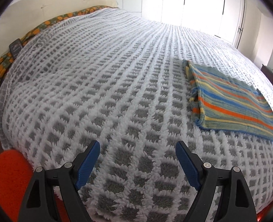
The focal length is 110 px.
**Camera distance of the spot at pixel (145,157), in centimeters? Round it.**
13

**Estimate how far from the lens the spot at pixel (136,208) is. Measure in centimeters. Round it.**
9

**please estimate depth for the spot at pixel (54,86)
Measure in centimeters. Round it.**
23

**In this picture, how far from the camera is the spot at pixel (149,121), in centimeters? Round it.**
17

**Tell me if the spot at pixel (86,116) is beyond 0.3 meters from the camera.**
no

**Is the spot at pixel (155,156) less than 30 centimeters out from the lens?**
yes

